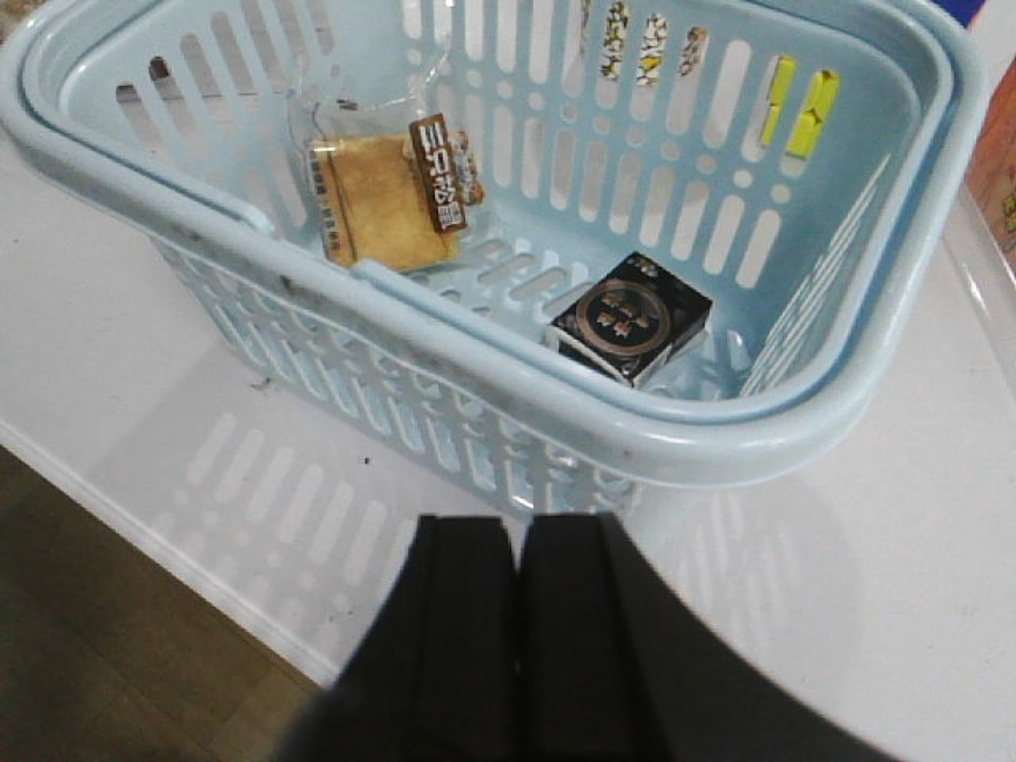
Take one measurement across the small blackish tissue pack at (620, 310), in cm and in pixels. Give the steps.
Real size ≈ 5.5 cm
Edge pixels: (597, 283), (663, 359)
Size in pixels = √((663 - 597)² + (359 - 283)²) = 101 px
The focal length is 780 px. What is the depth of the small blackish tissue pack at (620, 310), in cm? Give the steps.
Depth = focal length · real size / size in pixels = 780 · 5.5 / 101 = 42.5 cm
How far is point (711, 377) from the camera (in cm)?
41.6
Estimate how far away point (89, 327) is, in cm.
44.4
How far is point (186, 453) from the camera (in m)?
0.401
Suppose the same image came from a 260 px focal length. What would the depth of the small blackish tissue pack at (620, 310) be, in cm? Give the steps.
Depth = focal length · real size / size in pixels = 260 · 5.5 / 101 = 14.2 cm
